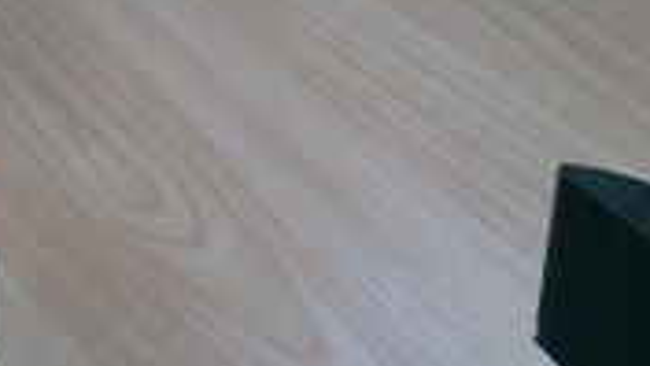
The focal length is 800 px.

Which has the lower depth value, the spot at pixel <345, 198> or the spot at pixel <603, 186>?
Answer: the spot at pixel <603, 186>
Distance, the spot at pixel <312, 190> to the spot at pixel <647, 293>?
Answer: approx. 11.2 centimeters
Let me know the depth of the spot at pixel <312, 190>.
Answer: approx. 19.4 centimeters
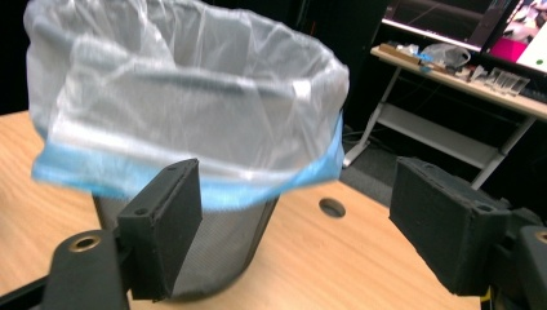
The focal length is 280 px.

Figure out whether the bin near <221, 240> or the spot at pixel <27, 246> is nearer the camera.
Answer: the bin near <221, 240>
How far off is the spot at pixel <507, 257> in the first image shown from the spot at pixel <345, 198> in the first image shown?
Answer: approx. 4.0 centimeters
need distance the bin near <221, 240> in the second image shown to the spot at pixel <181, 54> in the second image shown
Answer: approx. 21.3 centimeters
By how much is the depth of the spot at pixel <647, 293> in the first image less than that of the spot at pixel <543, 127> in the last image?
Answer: 144.9 centimeters
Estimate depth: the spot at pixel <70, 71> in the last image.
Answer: approx. 13.6 centimeters
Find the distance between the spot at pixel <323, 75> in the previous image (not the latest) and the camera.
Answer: approx. 21.6 centimeters
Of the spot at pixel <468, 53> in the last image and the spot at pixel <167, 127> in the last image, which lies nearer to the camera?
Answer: the spot at pixel <167, 127> in the last image
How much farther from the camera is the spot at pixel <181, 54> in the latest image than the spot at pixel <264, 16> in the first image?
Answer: 9.9 centimeters
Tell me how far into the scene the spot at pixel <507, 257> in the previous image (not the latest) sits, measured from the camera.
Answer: approx. 19.6 centimeters
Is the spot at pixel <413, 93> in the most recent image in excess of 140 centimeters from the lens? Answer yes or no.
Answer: yes
